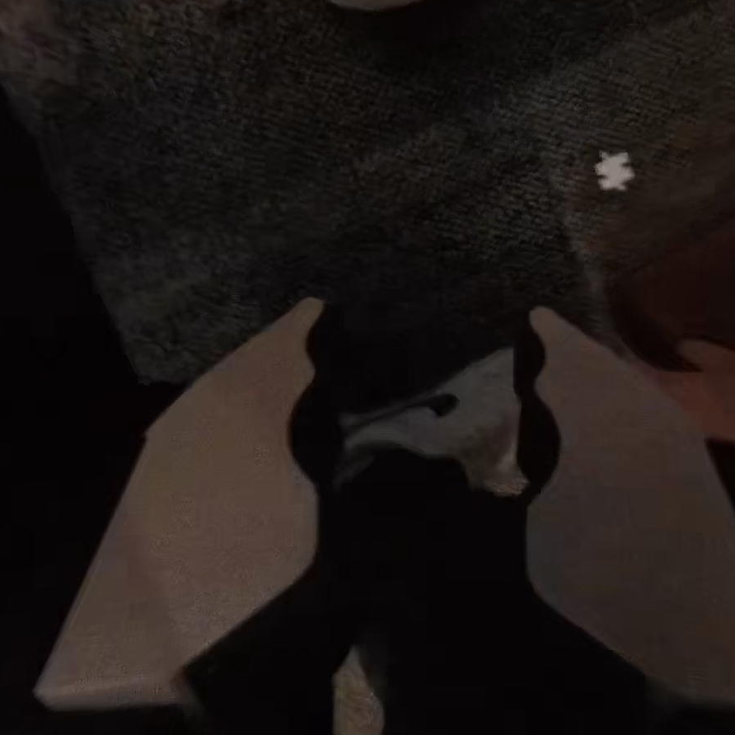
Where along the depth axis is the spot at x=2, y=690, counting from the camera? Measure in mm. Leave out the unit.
65
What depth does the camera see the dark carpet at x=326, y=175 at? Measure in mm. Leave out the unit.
584
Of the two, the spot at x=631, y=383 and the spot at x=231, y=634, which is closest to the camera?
spot at x=231, y=634
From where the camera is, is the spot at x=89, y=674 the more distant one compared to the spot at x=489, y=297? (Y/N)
N
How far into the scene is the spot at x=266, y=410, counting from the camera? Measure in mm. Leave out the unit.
98
